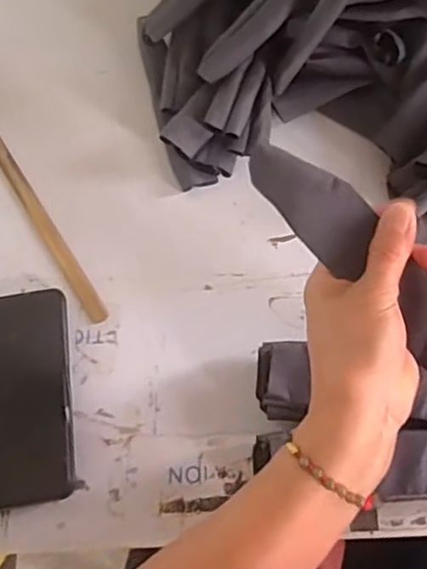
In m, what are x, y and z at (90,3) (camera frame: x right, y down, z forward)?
(-0.125, -0.289, 0.664)

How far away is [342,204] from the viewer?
1.192 feet

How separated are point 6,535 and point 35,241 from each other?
237 millimetres

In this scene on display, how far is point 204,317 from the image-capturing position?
1.828ft

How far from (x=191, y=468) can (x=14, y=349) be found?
0.17 m

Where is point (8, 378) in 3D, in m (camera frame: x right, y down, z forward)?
(-0.160, 0.073, 0.542)

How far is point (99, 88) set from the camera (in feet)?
2.10

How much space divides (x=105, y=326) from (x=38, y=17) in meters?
0.33

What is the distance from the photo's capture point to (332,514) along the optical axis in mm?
342

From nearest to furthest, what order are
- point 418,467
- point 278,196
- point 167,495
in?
point 278,196 < point 418,467 < point 167,495

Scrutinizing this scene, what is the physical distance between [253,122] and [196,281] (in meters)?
0.15

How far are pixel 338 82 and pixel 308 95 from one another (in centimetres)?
3.1

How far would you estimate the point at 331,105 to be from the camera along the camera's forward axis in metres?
0.60

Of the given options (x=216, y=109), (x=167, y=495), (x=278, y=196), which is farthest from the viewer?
(x=216, y=109)

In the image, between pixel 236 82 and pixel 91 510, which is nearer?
pixel 91 510

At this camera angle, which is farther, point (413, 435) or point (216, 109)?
point (216, 109)

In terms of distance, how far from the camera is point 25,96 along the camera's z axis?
2.089 ft

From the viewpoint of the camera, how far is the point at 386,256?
0.35 m

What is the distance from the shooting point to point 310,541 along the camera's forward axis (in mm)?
346

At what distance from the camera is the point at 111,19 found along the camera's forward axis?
0.66 metres

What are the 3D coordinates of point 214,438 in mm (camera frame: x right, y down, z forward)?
(3, 122, 527)

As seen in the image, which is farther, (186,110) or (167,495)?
(186,110)

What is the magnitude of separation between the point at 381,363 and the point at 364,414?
1.12 inches
